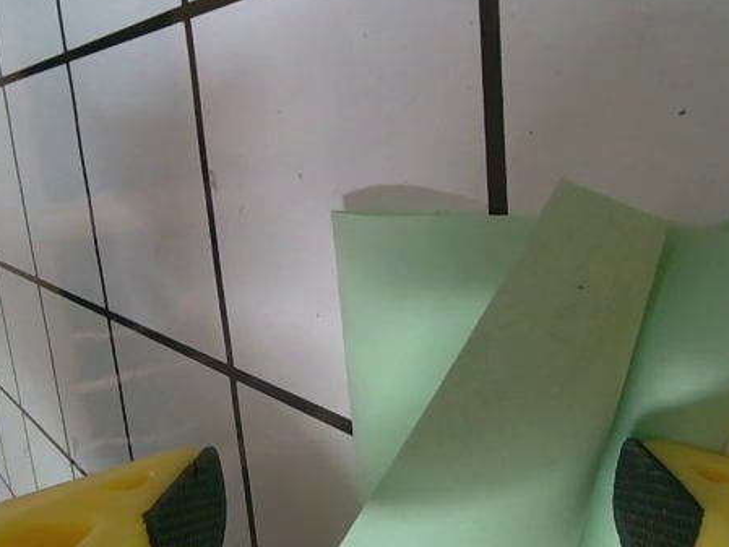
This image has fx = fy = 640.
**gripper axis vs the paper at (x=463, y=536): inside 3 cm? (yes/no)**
yes

